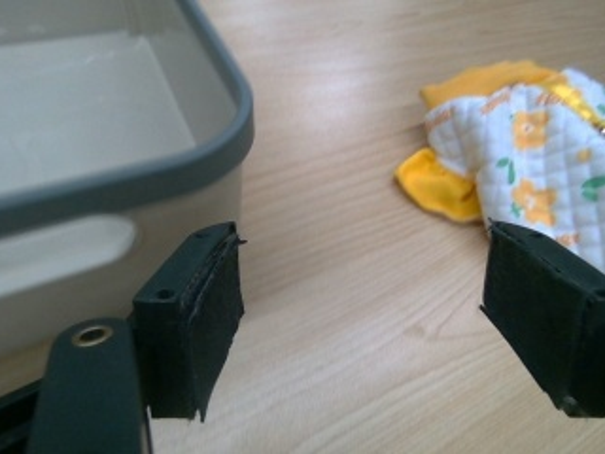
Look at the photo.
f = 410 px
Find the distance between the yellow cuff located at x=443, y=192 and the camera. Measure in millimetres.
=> Approx. 249 millimetres.
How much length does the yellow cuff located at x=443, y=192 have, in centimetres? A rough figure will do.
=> Approx. 6 centimetres.
